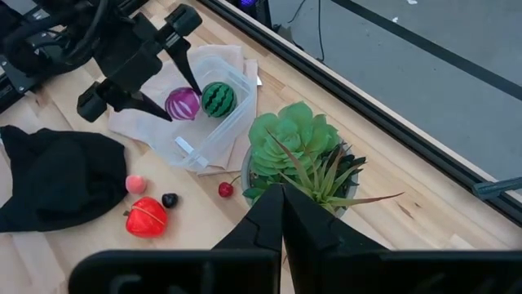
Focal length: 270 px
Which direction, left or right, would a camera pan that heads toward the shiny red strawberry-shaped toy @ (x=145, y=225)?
Left.
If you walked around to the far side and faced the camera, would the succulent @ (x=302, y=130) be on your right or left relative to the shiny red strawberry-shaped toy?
Left.
